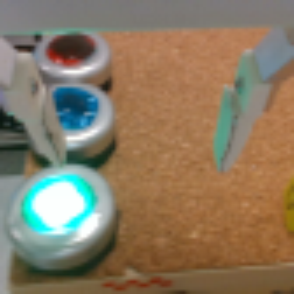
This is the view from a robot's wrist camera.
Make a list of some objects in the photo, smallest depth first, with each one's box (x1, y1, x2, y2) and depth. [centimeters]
glowing green button light: [21, 175, 98, 234], 23.1 cm
blue button light: [52, 88, 98, 130], 27.7 cm

